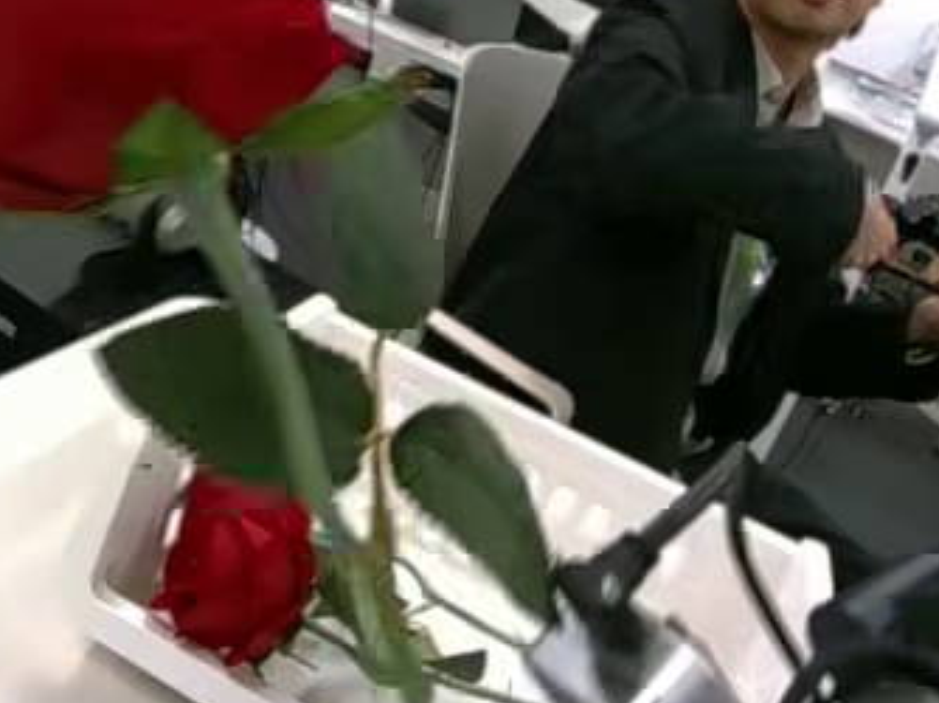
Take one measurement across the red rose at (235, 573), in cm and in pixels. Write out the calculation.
Actual size ≈ 7.4 cm
Edge pixels: (168, 552), (307, 597)
Size in the image = √((307 - 168)² + (597 - 552)²) = 146 px
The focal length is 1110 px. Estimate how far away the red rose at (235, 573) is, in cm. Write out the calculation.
Depth = focal length · actual size / size in the image = 1110 · 7.4 / 146 = 56.3 cm
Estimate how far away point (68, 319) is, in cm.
202.9
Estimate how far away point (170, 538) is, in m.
0.610
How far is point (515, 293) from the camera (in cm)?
108.9
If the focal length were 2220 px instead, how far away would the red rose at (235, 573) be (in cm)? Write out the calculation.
Depth = focal length · actual size / size in the image = 2220 · 7.4 / 146 = 112.5 cm
